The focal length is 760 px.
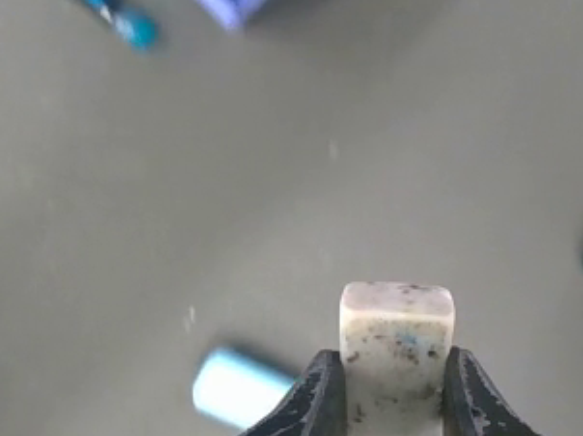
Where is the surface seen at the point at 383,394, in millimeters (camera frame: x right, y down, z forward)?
(17, 32, 134)

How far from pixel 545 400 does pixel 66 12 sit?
0.239 meters

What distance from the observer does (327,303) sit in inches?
11.86

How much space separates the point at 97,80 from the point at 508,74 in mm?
150

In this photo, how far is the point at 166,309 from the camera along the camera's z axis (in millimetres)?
302

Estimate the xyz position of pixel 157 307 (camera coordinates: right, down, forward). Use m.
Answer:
(-0.051, 0.035, 0.302)

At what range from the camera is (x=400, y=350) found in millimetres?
133

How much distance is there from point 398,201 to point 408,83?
0.045 metres

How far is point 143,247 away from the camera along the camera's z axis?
298 millimetres

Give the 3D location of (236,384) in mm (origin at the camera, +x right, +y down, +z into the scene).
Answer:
(-20, 63, 290)

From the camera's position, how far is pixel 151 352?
1.002 feet

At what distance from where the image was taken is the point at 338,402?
4.67 inches

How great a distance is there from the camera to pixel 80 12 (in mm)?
282

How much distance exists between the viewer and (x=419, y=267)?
29.8cm

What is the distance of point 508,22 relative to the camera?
0.280m

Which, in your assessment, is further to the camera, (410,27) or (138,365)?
(138,365)

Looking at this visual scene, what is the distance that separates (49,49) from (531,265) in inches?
7.76

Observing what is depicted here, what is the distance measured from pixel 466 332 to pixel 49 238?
0.165 meters

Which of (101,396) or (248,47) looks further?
(101,396)

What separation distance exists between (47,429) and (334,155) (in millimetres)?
157
